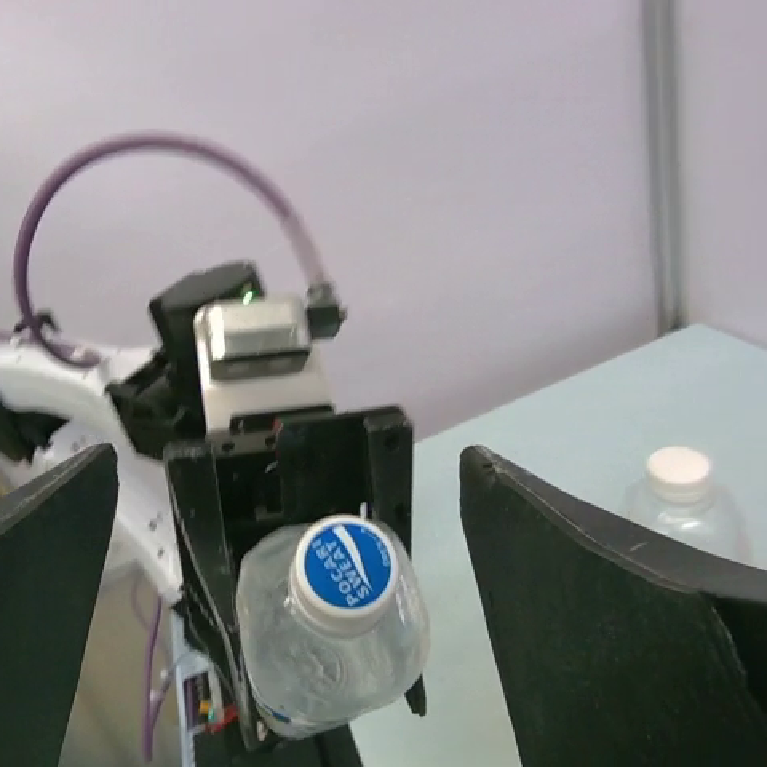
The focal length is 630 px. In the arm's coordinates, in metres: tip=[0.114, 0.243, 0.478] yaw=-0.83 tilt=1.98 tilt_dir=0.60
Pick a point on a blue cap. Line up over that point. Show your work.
Blue cap: at (344, 576)
Where the gripper would land: below the picture
Gap right in the picture: about 0.003 m
Gap up in the picture: about -0.003 m
Picture right, in the arm's axes = (cos(yaw), sin(yaw)) = (cos(-0.83), sin(-0.83)) = (0.675, -0.738)
Picture up, in the arm's axes = (-sin(yaw), cos(yaw)) = (0.738, 0.675)
Move = gap right * picture right + gap up * picture up = 0.003 * (0.675, -0.738) + (-0.003) * (0.738, 0.675) = (0.000, -0.004) m
Goal = tip + move = (0.114, 0.243) + (0.000, -0.004) = (0.114, 0.239) m
Distance to move = sqrt(0.000^2 + (-0.004)^2) = 0.004 m
Lined up already (within 0.02 m)? 0.004 < 0.02, so yes
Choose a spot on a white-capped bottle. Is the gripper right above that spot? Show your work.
White-capped bottle: at (679, 480)
Where the gripper would land: below the picture
Gap right in the picture: about 0.195 m
Gap up in the picture: about 0.216 m
Picture right, in the arm's axes = (cos(yaw), sin(yaw)) = (cos(-0.83), sin(-0.83)) = (0.675, -0.738)
Picture up, in the arm's axes = (-sin(yaw), cos(yaw)) = (0.738, 0.675)
Move = gap right * picture right + gap up * picture up = 0.195 * (0.675, -0.738) + 0.216 * (0.738, 0.675) = (0.291, 0.002) m
Goal = tip + move = (0.114, 0.243) + (0.291, 0.002) = (0.405, 0.245) m
Distance to move = sqrt(0.291^2 + 0.002^2) = 0.291 m
Lined up (within 0.02 m)? 0.291 >= 0.02, so no
